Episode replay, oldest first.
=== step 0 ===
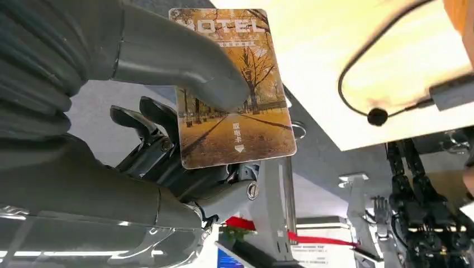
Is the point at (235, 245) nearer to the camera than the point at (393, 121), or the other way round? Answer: point at (393, 121)
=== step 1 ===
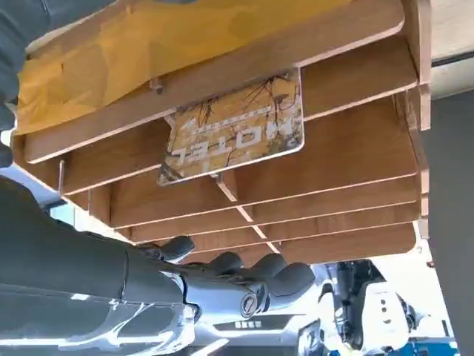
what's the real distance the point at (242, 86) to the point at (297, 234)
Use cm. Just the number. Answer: 12.7
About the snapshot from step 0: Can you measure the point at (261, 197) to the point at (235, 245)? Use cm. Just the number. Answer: 27.8
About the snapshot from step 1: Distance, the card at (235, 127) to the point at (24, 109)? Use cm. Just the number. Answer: 13.7
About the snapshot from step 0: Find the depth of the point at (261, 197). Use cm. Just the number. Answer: 130.2
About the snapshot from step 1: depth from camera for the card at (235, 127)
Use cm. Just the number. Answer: 11.6
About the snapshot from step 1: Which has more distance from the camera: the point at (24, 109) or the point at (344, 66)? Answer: point at (24, 109)
